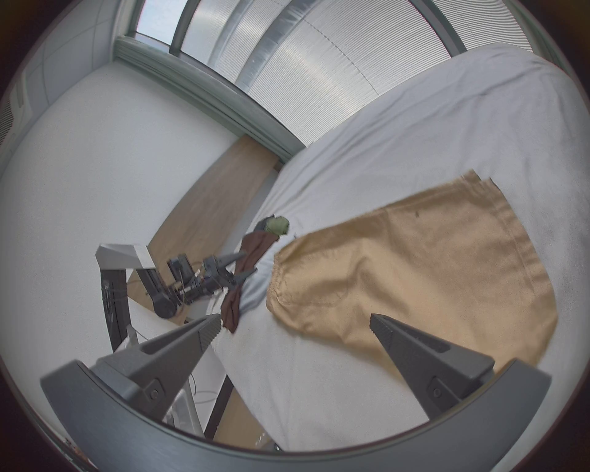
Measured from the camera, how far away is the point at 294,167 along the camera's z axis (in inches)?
41.84

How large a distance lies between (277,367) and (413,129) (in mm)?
671

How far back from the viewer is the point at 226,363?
391mm

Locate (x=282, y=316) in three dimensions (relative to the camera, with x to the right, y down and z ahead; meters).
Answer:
(-0.024, 0.161, 0.300)

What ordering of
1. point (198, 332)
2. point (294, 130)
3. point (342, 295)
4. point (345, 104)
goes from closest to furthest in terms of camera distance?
1. point (198, 332)
2. point (342, 295)
3. point (345, 104)
4. point (294, 130)

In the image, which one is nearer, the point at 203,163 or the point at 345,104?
the point at 345,104

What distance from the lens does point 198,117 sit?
3.500 ft

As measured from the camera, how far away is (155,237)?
741mm

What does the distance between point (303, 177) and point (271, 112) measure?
33.73 inches

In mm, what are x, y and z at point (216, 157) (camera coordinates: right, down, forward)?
(-623, -623, 1112)

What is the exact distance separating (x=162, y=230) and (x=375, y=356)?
109.3 centimetres

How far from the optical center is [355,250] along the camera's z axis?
0.272 metres

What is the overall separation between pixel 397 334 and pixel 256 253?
0.549m

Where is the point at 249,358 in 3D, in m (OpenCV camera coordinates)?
(-0.116, 0.314, 0.337)

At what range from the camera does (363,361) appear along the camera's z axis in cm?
17.1

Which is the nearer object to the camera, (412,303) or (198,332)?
(198,332)

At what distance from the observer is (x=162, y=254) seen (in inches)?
29.36

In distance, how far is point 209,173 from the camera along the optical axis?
3.303 feet

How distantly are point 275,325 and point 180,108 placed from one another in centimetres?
176.7

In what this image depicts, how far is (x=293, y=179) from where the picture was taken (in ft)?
2.964

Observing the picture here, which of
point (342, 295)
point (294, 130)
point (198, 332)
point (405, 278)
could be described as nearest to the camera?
point (198, 332)

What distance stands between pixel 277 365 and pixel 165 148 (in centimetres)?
142.6

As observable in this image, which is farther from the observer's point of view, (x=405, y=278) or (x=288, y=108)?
(x=288, y=108)
